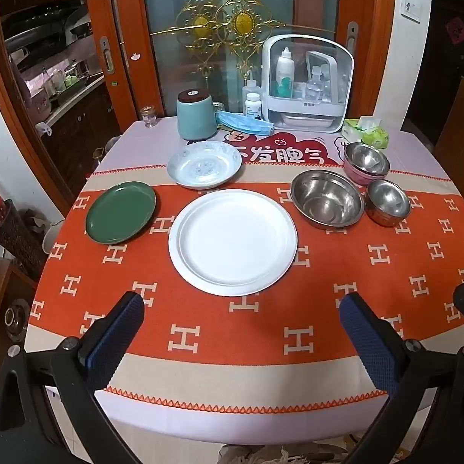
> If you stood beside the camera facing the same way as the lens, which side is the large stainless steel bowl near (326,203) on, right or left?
right
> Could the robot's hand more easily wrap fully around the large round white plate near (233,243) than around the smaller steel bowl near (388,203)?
no
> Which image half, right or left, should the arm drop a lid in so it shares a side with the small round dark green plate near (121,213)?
left
